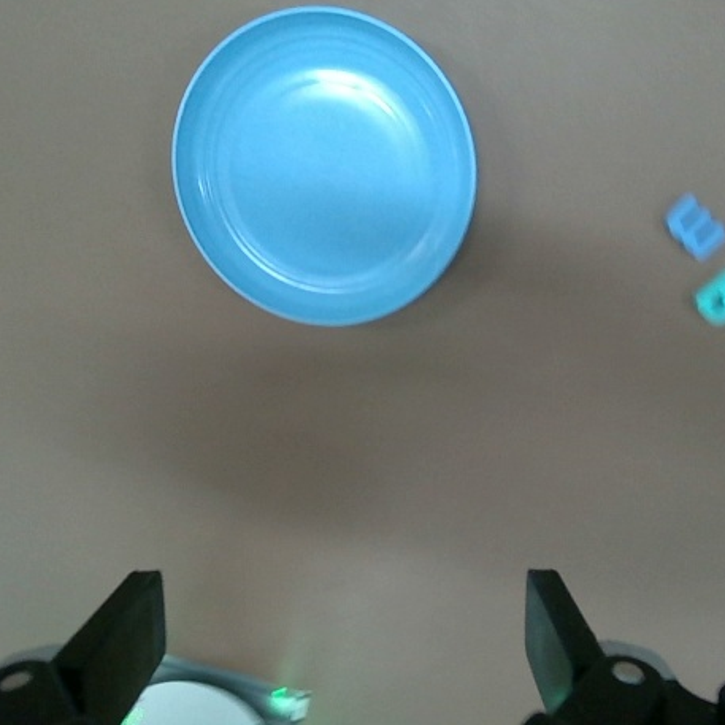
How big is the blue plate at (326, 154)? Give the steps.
True size: about 19.8 cm
Edge pixels: (324, 7), (324, 324)
Apparent size = 324 - 7 = 317 px
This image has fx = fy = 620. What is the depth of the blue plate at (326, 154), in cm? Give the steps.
Distance from the camera = focal length * true size / apparent size = 620 * 19.8 / 317 = 38.7 cm
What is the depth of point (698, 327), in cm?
43.2
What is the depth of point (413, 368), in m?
0.464
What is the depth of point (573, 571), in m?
0.520
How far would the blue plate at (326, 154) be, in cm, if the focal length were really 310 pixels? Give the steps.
Distance from the camera = focal length * true size / apparent size = 310 * 19.8 / 317 = 19.4 cm
